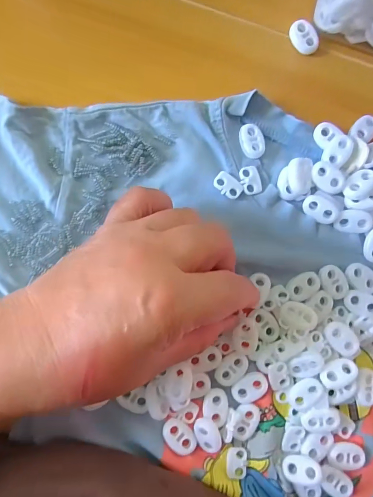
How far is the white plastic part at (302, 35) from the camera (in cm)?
22.0
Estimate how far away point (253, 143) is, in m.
0.210
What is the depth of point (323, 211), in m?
0.206
